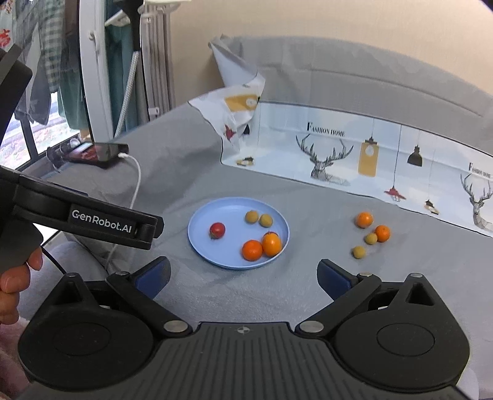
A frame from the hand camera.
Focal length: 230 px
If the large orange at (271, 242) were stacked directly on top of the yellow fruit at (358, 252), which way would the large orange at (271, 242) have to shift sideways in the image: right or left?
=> Right.
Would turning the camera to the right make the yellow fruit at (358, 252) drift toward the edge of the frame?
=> No.
